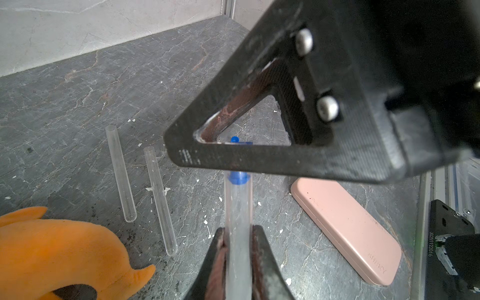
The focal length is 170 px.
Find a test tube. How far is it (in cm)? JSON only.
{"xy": [150, 157], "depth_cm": 26.8}
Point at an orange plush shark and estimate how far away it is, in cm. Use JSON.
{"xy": [54, 253], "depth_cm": 15.2}
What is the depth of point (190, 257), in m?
0.214
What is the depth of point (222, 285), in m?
0.061
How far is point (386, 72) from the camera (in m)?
0.047
